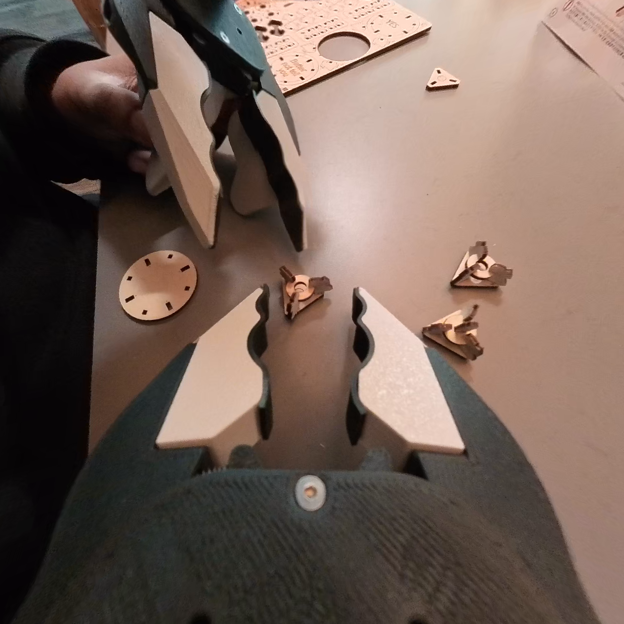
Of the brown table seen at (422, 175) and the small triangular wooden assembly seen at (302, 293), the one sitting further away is the brown table.
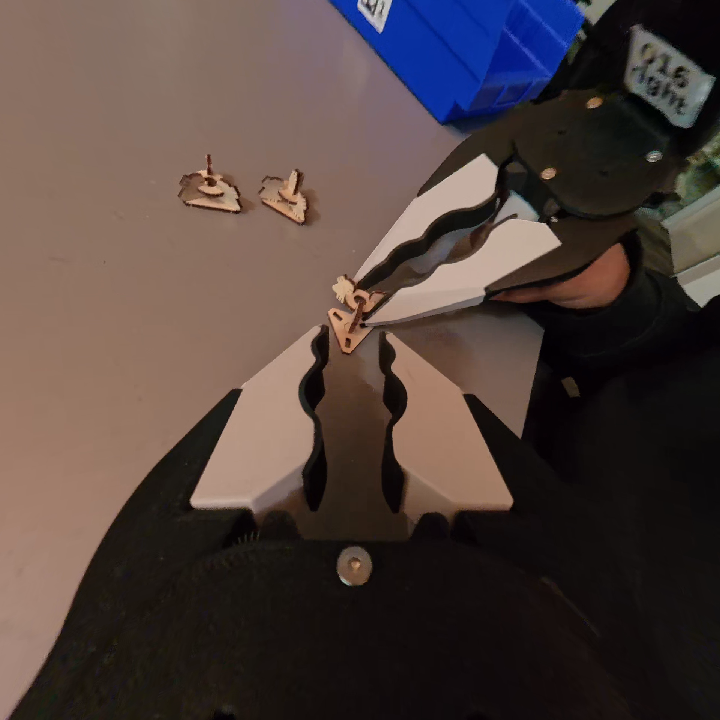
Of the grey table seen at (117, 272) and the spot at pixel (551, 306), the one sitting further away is the spot at pixel (551, 306).
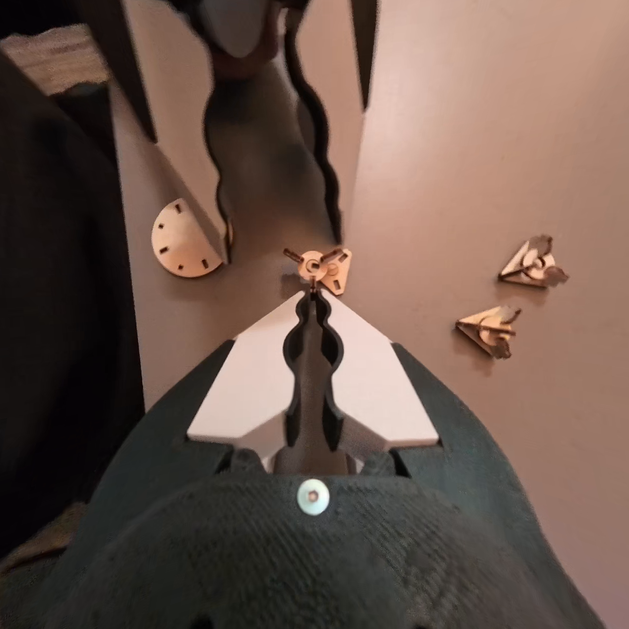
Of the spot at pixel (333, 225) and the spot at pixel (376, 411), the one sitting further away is the spot at pixel (333, 225).
